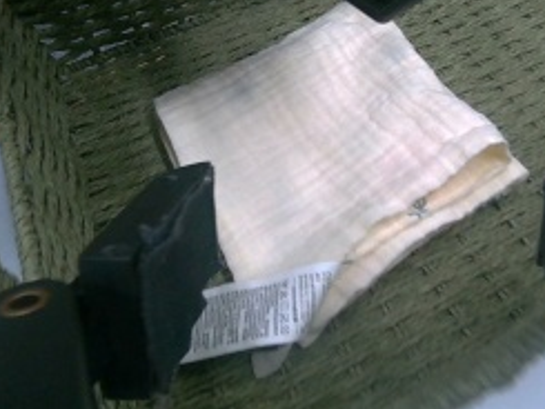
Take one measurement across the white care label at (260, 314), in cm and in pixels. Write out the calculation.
Actual size: about 2.6 cm
Edges: (253, 284), (267, 345)
Apparent size = sqrt((267 - 253)^2 + (345 - 284)^2) = 63 px
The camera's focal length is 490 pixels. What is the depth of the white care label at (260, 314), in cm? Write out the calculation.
Depth = focal length * actual size / apparent size = 490 * 2.6 / 63 = 20.2 cm
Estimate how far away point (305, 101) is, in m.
0.247
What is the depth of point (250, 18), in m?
0.313
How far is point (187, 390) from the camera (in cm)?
20.7
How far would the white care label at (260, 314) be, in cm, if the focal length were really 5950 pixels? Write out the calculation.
Depth = focal length * actual size / apparent size = 5950 * 2.6 / 63 = 245.6 cm
